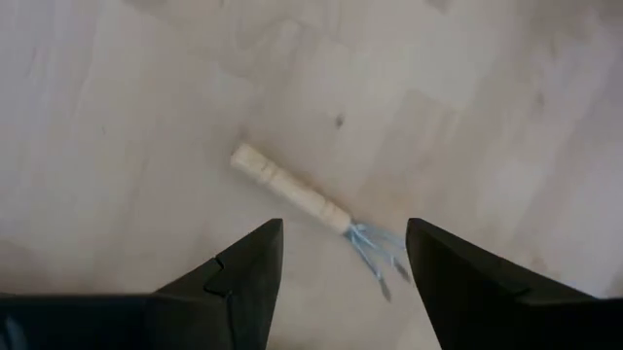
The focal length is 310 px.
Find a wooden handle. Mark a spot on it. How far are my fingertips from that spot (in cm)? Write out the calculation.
Where the fingertips would meet: at (343, 229), depth ≈ 10.9 cm
Wooden handle: at (249, 160), depth ≈ 21.2 cm
Ahead = object depth - fingertip depth = 21.2 - 10.9 = 10.3 cm
Right of the fingertips ≈ -5.3 cm
Down from the fingertips ≈ -2.9 cm
Distance = √(ahead² + right² + down²) = √(10.3² + (-5.3)² + (-2.9)²) = 11.9 cm
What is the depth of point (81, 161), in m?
0.195
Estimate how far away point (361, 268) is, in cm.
24.9
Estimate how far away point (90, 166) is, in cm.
19.7
